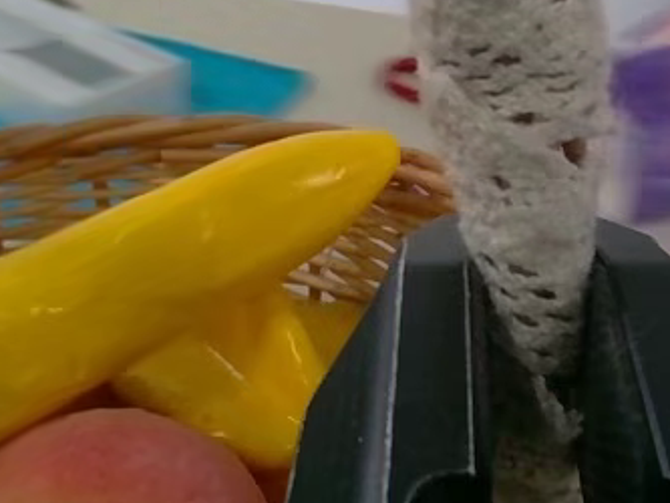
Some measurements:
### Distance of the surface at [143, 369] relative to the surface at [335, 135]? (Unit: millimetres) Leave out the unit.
70

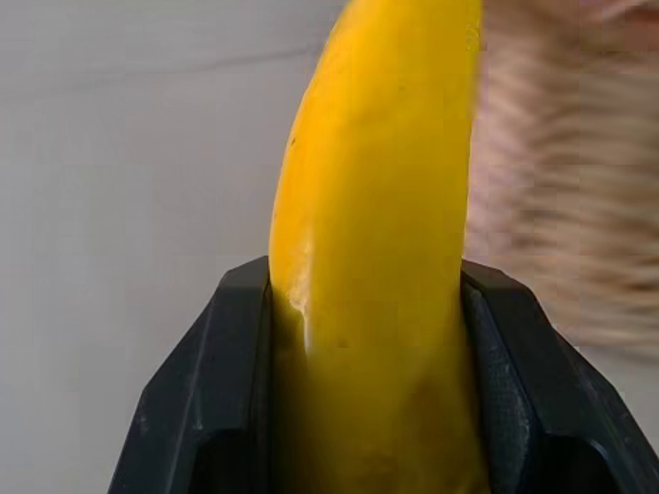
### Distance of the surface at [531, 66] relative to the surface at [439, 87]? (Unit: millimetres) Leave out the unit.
49

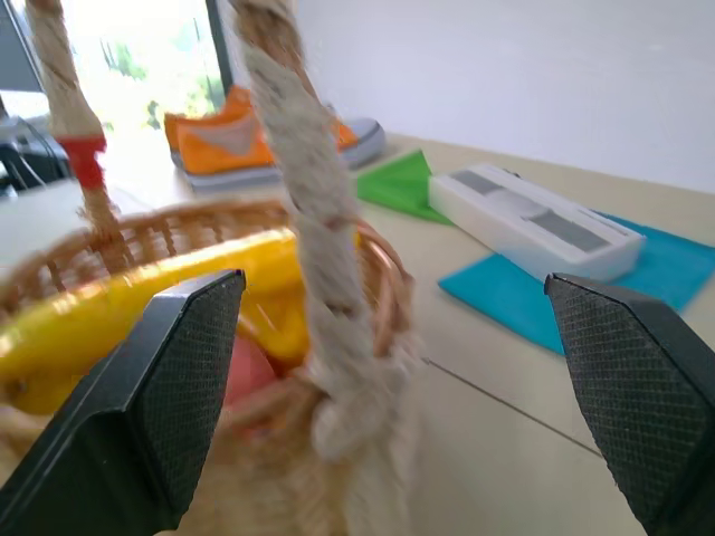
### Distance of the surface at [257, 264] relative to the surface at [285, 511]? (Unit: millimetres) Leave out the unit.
114

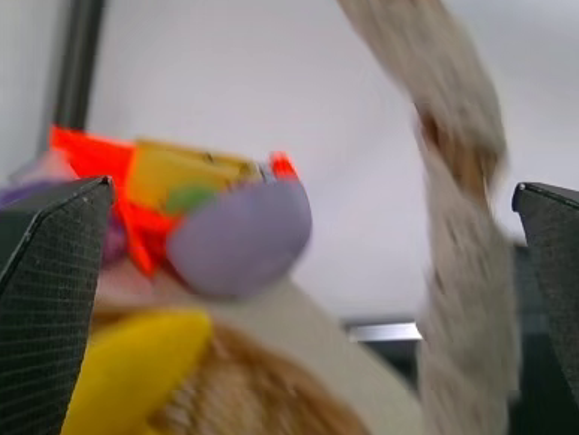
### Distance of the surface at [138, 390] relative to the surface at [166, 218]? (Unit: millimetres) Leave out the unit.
285

